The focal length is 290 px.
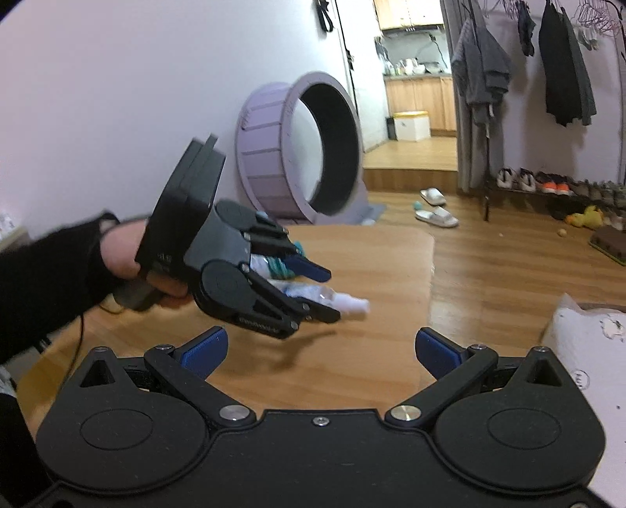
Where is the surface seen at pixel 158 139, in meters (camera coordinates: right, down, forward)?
(-0.662, -0.489, 0.989)

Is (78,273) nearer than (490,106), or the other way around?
(78,273)

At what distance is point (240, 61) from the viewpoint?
4.094 feet

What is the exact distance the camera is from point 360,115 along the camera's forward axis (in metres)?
2.509

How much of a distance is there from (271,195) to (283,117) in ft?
1.179

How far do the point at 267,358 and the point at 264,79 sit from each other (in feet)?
5.310

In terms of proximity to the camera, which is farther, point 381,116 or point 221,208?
point 381,116

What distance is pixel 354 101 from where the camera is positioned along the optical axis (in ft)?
7.786

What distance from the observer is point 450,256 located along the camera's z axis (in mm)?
1251

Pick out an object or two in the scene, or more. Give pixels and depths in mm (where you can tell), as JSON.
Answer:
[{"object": "teal-capped bottle", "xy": [279, 265]}, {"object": "purple wheel", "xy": [301, 144], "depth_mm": 1718}]

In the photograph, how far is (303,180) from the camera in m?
1.771

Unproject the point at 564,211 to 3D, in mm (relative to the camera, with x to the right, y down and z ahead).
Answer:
(1487, -293, 1307)

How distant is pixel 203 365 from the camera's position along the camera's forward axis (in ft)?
0.348

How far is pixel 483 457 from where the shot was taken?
0.039 metres

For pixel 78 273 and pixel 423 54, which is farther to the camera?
pixel 423 54

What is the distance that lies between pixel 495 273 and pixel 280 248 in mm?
1114

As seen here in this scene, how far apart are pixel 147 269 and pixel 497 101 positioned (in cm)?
167.8

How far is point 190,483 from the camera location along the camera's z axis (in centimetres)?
3.6
